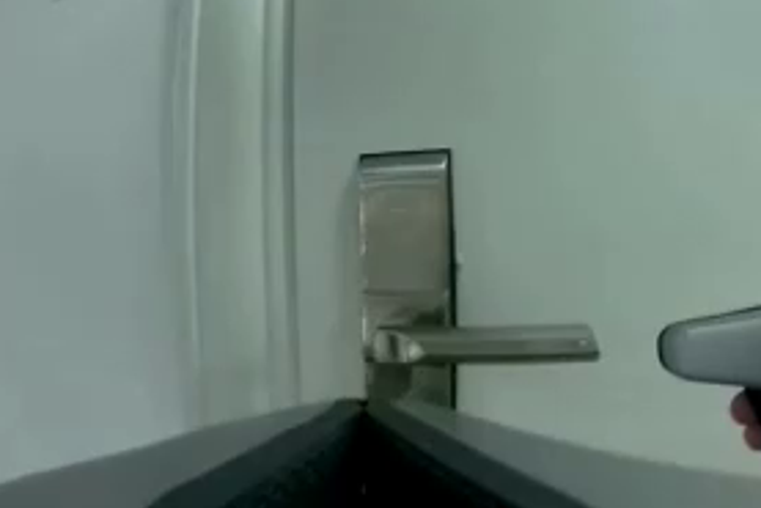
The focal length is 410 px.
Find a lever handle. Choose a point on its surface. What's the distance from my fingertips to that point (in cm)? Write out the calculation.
Where the fingertips would meet: pixel (398, 396), depth ≈ 11.0 cm
Lever handle: pixel (396, 341), depth ≈ 23.7 cm
Ahead = object depth - fingertip depth = 23.7 - 11.0 = 12.7 cm
Right of the fingertips ≈ 0.8 cm
Down from the fingertips ≈ 2.7 cm
Total distance = sqrt(ahead^2 + right^2 + down^2) = sqrt(12.7^2 + 0.8^2 + 2.7^2) = 13.0 cm
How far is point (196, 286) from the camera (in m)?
0.34
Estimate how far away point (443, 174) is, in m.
0.29
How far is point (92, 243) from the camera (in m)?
0.41
